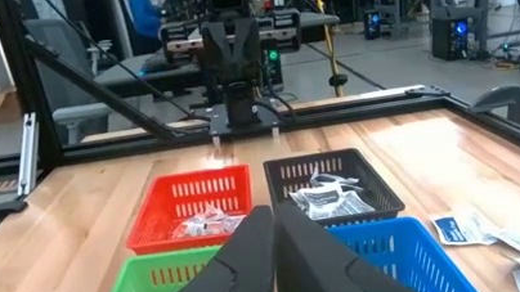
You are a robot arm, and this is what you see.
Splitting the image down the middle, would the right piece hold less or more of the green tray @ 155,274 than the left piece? Less
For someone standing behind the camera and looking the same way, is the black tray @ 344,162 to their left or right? Right
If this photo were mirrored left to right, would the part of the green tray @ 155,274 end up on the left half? No
